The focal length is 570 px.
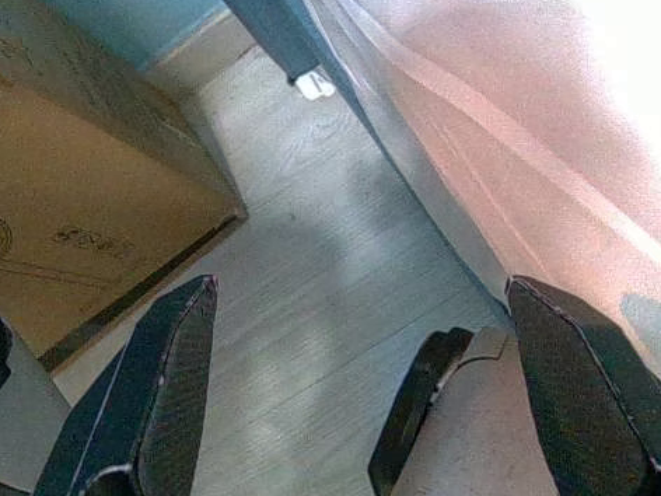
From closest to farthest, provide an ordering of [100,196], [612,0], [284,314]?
[612,0]
[100,196]
[284,314]

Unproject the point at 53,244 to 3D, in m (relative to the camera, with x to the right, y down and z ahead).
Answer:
(-0.238, -0.003, 0.475)

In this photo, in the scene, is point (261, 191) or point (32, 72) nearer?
point (32, 72)

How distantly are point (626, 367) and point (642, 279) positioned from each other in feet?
0.111

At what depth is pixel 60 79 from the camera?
15.74 inches

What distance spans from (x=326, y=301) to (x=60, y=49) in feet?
1.146

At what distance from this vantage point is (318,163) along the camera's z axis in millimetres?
666

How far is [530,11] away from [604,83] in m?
0.018

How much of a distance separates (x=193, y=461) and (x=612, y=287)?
0.086m

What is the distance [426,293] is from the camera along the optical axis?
1.878 feet

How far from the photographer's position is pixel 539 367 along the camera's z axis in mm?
98

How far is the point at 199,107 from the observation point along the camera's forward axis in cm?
72.8

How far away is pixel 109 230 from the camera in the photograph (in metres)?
0.509

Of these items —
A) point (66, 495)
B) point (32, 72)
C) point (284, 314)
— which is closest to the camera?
point (66, 495)

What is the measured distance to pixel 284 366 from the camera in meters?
0.603

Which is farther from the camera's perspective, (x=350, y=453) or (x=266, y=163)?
(x=266, y=163)

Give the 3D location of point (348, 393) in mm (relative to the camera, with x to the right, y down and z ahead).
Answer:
(17, 144, 569)

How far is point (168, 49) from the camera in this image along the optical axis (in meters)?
0.684

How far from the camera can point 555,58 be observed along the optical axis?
0.099m

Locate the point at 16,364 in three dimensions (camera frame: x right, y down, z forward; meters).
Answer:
(-0.226, 0.084, 0.400)

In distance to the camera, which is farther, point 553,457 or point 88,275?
point 88,275

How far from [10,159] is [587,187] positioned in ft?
1.244

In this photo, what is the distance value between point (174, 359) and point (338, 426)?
0.507 m
